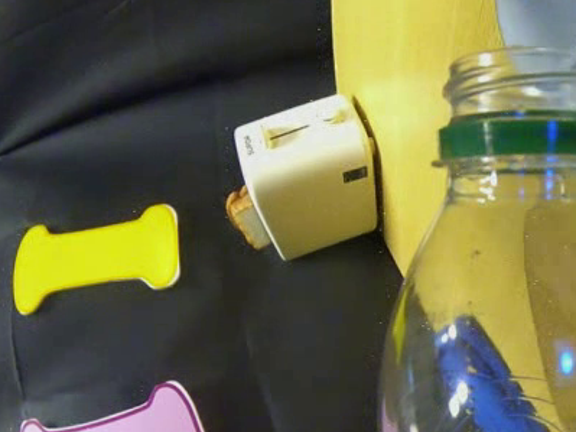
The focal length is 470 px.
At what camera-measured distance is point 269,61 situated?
0.698 metres

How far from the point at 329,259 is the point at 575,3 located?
56.3 cm

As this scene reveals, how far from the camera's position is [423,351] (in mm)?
73

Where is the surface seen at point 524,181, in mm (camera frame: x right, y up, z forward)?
(38, 7, 68)

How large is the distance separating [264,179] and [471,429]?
1.563 feet

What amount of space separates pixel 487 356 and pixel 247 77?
27.03 inches

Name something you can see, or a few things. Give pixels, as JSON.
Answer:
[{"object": "tipped water bottle", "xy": [531, 353]}]

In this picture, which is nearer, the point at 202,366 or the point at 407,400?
the point at 407,400

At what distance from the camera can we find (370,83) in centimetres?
47.1

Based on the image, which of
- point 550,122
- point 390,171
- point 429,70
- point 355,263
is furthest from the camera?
point 355,263

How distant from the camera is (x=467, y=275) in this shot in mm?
70

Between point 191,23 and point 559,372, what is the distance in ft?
2.604

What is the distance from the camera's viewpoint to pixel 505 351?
6.2 cm

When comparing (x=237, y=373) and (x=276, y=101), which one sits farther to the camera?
(x=276, y=101)

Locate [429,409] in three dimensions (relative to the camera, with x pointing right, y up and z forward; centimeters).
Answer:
(2.2, -3.8, 7.0)

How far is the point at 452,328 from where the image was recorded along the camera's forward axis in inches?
2.71

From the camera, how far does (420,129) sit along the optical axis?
0.354 metres

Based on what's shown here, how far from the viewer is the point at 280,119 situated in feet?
1.868
